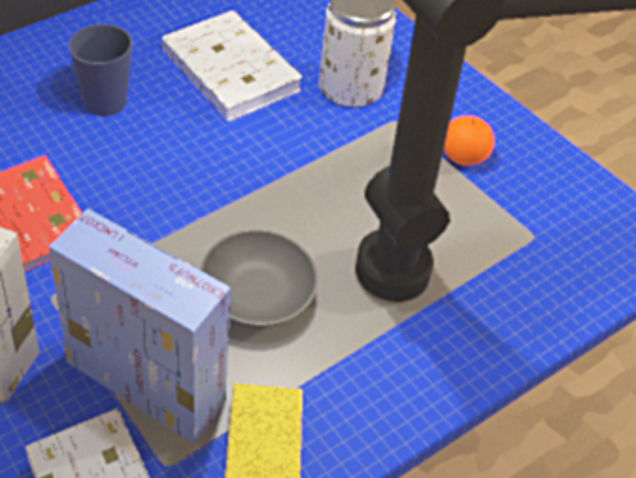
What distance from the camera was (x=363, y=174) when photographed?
4.077ft

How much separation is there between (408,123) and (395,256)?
0.190 meters

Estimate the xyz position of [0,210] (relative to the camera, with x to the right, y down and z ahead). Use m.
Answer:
(-0.376, -0.031, 1.131)

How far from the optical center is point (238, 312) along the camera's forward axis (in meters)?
1.083

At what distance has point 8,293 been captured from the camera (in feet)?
2.984

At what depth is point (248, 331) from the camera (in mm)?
1076

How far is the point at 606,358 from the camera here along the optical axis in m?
1.935

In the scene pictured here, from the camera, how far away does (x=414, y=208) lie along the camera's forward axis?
1.018m

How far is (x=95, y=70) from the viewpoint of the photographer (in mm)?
1194

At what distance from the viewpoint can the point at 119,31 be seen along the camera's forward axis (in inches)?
48.62

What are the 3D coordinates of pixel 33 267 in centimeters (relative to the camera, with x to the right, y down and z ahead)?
(-32.5, 3.4, 110.1)

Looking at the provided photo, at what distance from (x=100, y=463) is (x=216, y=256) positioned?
279 millimetres
